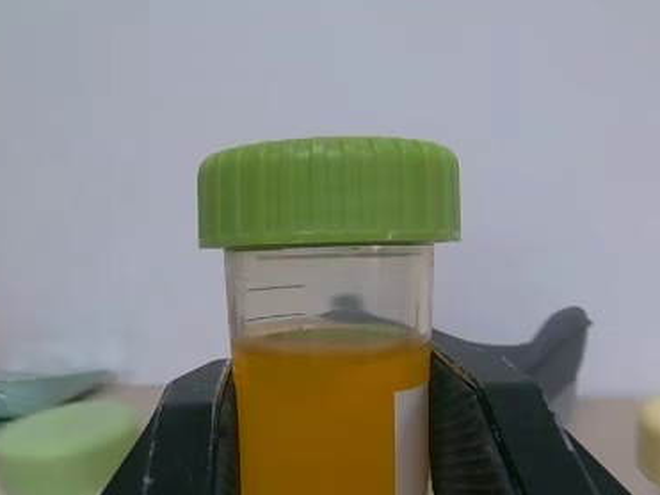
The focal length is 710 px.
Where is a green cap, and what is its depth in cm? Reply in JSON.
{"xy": [324, 187], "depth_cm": 7.9}
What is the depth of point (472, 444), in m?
0.076
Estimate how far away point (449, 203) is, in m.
0.086
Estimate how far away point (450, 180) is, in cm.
8.6
